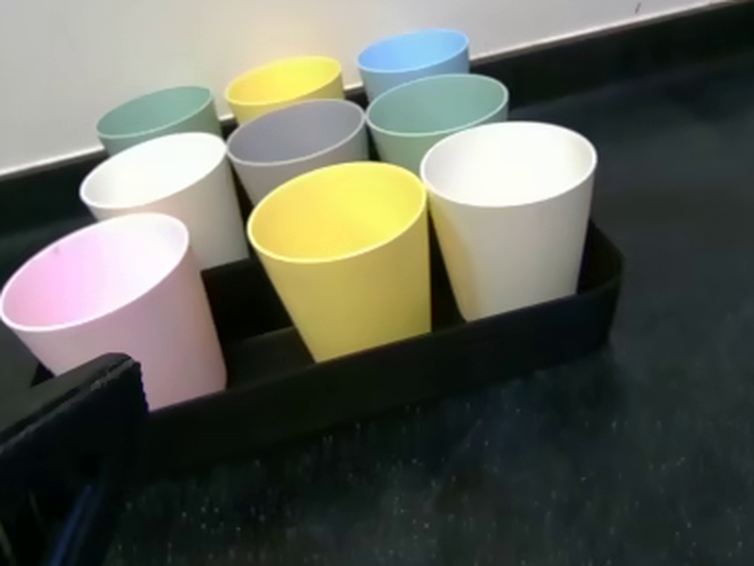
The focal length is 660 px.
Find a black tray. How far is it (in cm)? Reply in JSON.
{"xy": [289, 395], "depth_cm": 27.2}
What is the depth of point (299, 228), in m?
0.302
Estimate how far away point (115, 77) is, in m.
0.465
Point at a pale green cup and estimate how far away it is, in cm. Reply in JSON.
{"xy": [428, 109], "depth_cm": 38.6}
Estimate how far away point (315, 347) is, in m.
0.288
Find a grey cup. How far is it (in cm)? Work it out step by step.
Position in the image: (307, 135)
Opposite edges: (235, 168), (364, 117)
Apparent span = sqrt((364 - 235)^2 + (168 - 117)^2) = 139 px
Actual span: about 7.6 cm
Distance from the camera = focal length * actual span / apparent span = 660 * 7.6 / 139 = 36.1 cm
